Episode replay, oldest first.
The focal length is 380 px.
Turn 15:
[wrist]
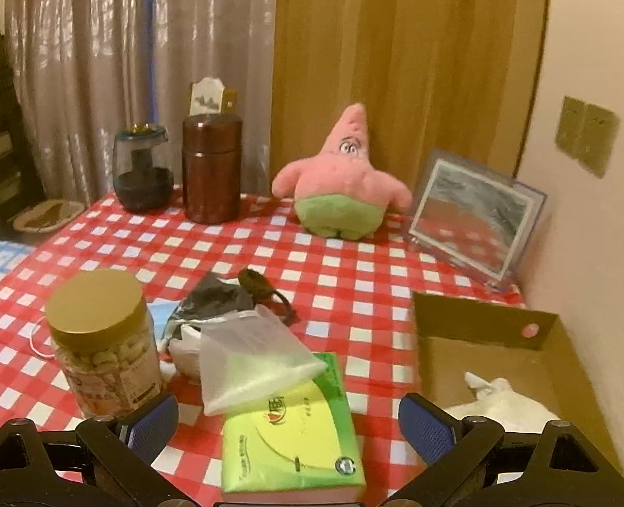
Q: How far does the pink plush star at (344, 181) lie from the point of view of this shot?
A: That's 61.9 centimeters.
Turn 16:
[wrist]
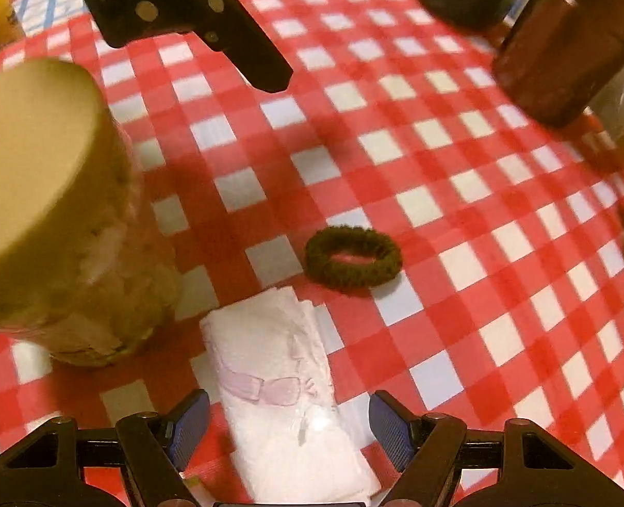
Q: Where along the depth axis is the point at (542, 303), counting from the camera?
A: Roughly 23.5 centimeters.
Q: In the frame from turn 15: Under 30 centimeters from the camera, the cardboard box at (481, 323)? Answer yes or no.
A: no
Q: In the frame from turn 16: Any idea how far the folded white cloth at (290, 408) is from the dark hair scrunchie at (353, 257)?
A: That's roughly 9.9 centimeters.
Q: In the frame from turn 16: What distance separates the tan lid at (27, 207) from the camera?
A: Close to 7.5 centimeters.
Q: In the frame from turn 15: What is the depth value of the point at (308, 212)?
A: I'd say 65.3 centimeters.
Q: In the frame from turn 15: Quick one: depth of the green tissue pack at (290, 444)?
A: About 23.9 centimeters from the camera.
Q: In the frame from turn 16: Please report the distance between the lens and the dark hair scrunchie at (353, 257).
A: I'd say 22.8 centimeters.
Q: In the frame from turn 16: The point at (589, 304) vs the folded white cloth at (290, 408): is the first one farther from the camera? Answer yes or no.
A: yes
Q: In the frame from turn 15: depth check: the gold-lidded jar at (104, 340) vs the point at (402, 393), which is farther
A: The point at (402, 393) is the farther one.
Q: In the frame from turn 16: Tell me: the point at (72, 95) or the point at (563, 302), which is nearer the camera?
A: The point at (72, 95), I think.
